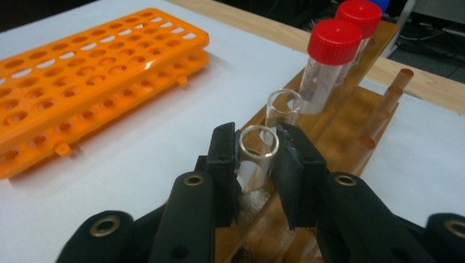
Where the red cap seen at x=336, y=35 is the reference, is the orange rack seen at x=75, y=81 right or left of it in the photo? left
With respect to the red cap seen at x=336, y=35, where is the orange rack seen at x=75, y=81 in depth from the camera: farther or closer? farther
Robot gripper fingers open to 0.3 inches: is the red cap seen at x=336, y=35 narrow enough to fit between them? no
